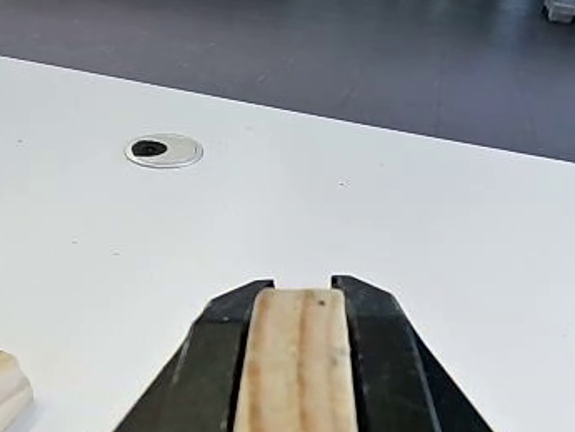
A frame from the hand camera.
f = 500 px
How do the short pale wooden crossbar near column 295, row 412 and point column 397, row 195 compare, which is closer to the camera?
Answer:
the short pale wooden crossbar near column 295, row 412
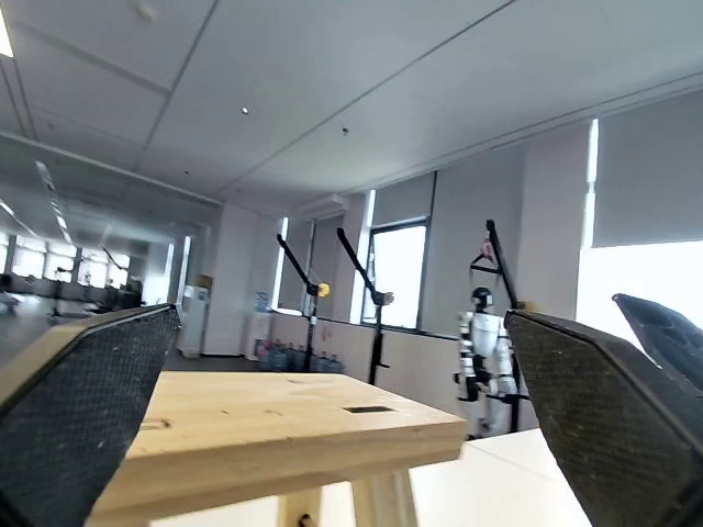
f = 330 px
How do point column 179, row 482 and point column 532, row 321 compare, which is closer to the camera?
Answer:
point column 532, row 321
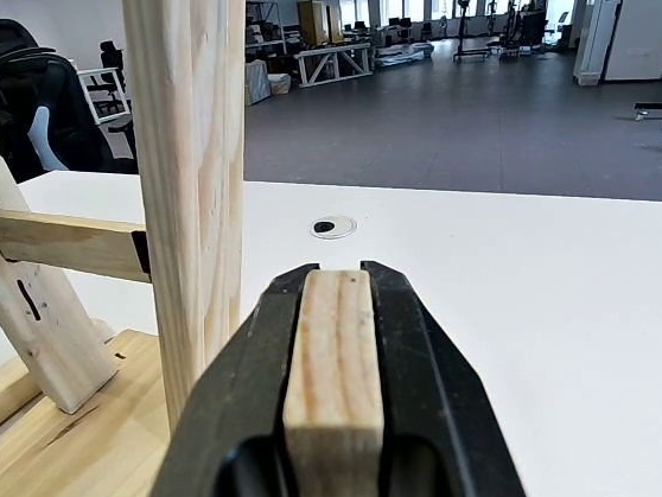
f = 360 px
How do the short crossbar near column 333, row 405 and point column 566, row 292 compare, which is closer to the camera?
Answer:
the short crossbar near column 333, row 405
